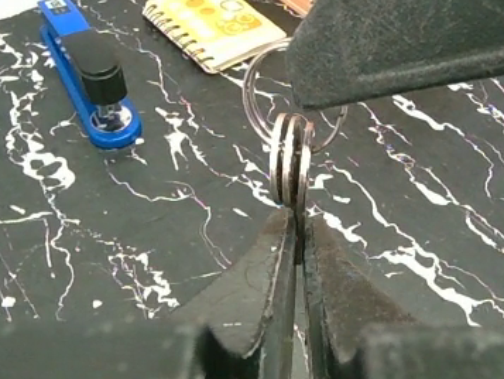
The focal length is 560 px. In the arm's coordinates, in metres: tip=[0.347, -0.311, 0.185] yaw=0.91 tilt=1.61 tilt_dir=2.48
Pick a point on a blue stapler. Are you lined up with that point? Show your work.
Blue stapler: pixel (88, 67)
Going straight down, the gripper lands at: (299, 229)
Error right in the image ≈ -0.129 m
Error up in the image ≈ 0.197 m
Image right, in the arm's axes = (cos(yaw), sin(yaw)) = (cos(0.91), sin(0.91)) = (0.614, 0.790)
Image up, in the arm's axes = (-sin(yaw), cos(yaw)) = (-0.790, 0.614)
Move = error right · image right + error up · image up = -0.129 · (0.614, 0.790) + 0.197 · (-0.790, 0.614) = (-0.235, 0.019) m
Goal = tip + move = (0.347, -0.311) + (-0.235, 0.019) = (0.112, -0.292) m
Length of the move = √((-0.235)² + 0.019²) = 0.236 m
Lined up (within 0.02 m)? 0.236 ≥ 0.02, so no
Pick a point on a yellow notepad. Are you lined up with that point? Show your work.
Yellow notepad: pixel (220, 31)
Going straight down, the gripper lands at: (299, 229)
Error right in the image ≈ -0.056 m
Error up in the image ≈ 0.310 m
Image right, in the arm's axes = (cos(yaw), sin(yaw)) = (cos(0.91), sin(0.91)) = (0.614, 0.790)
Image up, in the arm's axes = (-sin(yaw), cos(yaw)) = (-0.790, 0.614)
Move = error right · image right + error up · image up = -0.056 · (0.614, 0.790) + 0.310 · (-0.790, 0.614) = (-0.279, 0.146) m
Goal = tip + move = (0.347, -0.311) + (-0.279, 0.146) = (0.068, -0.165) m
Length of the move = √((-0.279)² + 0.146²) = 0.315 m
Lined up (within 0.02 m)? 0.315 ≥ 0.02, so no
